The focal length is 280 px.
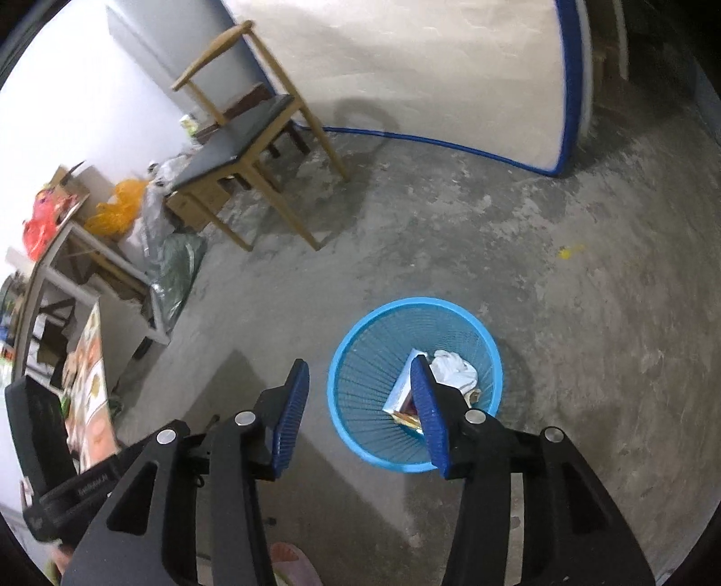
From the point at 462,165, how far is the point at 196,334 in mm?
1148

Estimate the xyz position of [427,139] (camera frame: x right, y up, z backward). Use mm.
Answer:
(258, 584, -882)

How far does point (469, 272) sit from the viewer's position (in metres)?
0.615

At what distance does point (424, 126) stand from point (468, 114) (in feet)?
0.686

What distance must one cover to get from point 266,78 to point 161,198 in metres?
0.880

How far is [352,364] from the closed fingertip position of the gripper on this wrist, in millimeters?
316

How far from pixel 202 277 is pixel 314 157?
29.90 inches

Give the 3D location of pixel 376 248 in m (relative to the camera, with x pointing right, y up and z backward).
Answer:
(0.053, 0.138, -0.767)

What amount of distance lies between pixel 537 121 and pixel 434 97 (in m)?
0.338

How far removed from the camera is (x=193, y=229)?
1.317m

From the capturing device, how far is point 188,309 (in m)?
1.068

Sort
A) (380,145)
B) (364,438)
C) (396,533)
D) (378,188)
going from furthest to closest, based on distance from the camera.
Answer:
1. (380,145)
2. (378,188)
3. (396,533)
4. (364,438)

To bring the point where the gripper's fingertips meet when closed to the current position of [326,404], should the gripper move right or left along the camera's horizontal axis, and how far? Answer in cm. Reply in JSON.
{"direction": "left", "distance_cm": 7.5}

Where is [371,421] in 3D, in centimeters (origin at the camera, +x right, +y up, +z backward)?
(2.2, -20.8, -43.4)

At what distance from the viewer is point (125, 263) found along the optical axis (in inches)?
46.12

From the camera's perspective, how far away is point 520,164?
0.673 metres

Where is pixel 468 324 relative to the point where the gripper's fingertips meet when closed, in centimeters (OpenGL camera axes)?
(15.2, -0.1, -23.1)

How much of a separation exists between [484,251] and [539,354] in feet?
0.926

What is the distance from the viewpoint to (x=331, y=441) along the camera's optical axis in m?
0.569

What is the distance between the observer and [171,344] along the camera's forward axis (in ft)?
3.341

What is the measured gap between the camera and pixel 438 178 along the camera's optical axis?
31.26 inches

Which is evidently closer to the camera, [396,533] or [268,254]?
[396,533]

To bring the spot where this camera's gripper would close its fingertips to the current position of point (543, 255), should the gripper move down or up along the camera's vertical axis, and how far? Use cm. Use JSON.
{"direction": "up", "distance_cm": 13.6}

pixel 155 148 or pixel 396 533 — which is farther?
pixel 155 148

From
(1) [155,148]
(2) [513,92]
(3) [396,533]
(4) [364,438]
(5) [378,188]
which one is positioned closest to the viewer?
(4) [364,438]

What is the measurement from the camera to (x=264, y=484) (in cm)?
57.4

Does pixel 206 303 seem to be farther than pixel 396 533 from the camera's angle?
Yes
